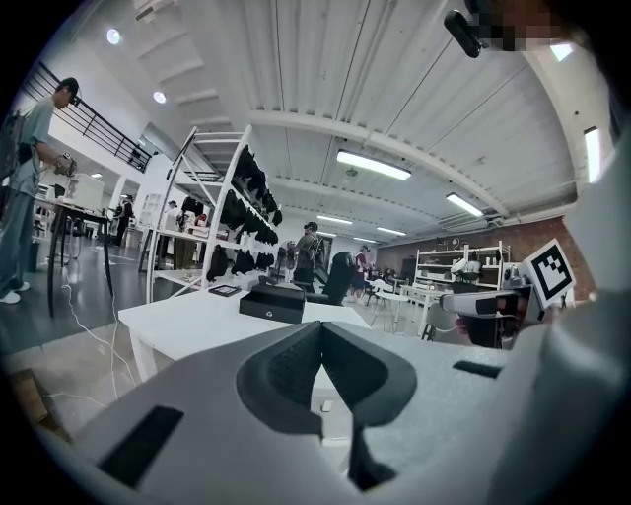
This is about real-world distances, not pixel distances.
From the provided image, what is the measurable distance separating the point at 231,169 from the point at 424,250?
5456 mm

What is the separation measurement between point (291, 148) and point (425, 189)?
113.99 inches

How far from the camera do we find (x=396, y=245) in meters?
4.793

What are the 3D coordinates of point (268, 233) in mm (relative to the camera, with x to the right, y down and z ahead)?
(-704, -237, 2085)

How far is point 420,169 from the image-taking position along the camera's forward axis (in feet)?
7.082

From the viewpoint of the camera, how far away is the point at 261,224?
1.818 m

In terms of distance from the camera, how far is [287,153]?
2523 millimetres

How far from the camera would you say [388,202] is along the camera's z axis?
371.9 cm

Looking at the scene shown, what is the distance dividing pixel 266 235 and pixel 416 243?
484.6cm

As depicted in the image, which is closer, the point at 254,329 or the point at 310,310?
the point at 254,329

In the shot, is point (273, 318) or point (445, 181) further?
point (445, 181)

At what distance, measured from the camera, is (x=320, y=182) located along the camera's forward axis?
348.8 centimetres

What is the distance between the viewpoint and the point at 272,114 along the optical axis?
156.1cm

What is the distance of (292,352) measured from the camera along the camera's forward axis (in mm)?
72

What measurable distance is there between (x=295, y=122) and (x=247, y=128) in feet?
3.125

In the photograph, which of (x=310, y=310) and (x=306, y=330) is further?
(x=310, y=310)

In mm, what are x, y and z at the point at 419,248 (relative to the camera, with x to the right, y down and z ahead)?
(3452, -53, 4462)
